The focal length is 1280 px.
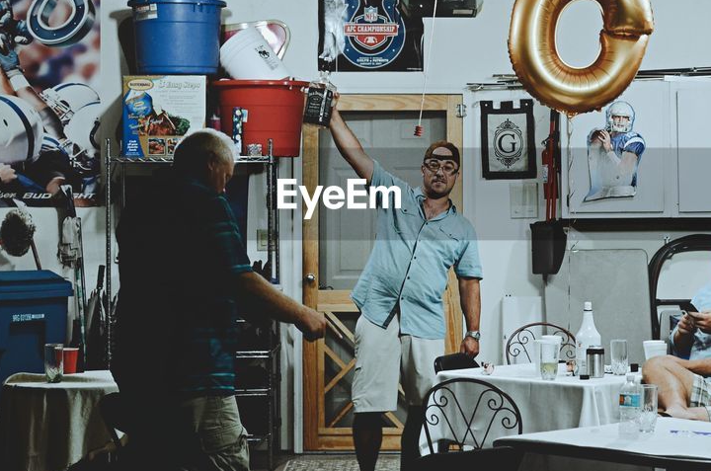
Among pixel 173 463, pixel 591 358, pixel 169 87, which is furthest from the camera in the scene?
pixel 169 87

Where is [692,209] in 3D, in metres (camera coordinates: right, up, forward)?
(2.09, 0.16, 7.82)

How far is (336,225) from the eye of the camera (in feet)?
27.1

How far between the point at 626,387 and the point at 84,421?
7.42 feet

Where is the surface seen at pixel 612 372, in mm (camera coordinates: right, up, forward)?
(1155, -617, 5720)

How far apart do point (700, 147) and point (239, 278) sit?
4.46m

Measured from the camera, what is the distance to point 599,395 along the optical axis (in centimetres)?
545

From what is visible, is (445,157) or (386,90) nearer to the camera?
(445,157)

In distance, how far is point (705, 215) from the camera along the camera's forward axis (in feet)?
25.6

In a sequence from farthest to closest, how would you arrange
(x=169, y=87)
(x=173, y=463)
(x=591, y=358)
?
(x=169, y=87), (x=591, y=358), (x=173, y=463)

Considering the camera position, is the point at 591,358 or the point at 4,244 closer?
the point at 591,358

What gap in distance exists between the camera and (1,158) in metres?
8.17

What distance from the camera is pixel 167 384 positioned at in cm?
415

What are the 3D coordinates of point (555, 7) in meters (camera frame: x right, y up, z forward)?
(0.86, 0.99, 5.47)

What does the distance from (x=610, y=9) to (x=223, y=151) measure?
79.2 inches

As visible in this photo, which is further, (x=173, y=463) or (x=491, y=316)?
(x=491, y=316)

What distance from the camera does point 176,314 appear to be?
414cm

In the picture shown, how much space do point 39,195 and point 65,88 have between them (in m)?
0.69

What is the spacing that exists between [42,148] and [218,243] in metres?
4.30

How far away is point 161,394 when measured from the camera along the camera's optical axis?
13.6 ft

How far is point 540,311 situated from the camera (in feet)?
26.7

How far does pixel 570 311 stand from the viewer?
26.1 ft

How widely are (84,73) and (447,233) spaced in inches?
116
